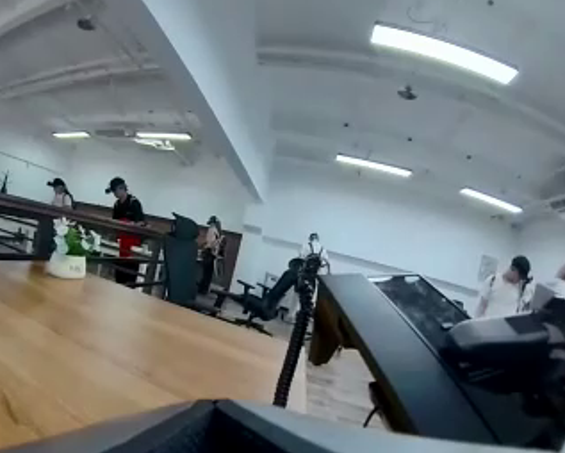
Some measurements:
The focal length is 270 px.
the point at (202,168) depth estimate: 17.1 ft
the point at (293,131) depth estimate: 15.3 ft
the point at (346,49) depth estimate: 9.6 ft
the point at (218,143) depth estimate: 9.4 ft
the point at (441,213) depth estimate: 17.5 ft
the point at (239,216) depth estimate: 17.0 ft
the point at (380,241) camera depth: 17.1 ft
